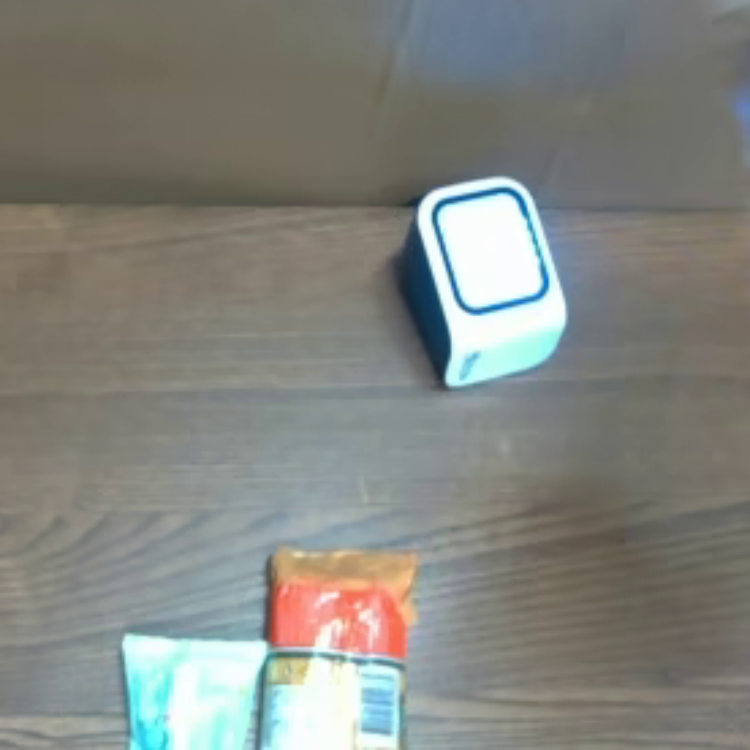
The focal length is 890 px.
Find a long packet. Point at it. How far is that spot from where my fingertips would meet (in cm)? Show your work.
Where the fingertips would meet: at (275, 684), depth ~ 9.5 cm
Long packet: at (335, 740), depth ~ 50.0 cm
Forward = object depth - fingertip depth = 50.0 - 9.5 = 40.5 cm
Right of the fingertips ~ 3.0 cm
Down from the fingertips ~ 17.5 cm
Distance = sqrt(forward**2 + right**2 + down**2) = sqrt(40.5**2 + 3.0**2 + 17.5**2) = 44.2 cm
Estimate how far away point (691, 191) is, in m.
0.731
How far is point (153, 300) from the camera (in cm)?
65.7
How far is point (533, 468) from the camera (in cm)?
62.1
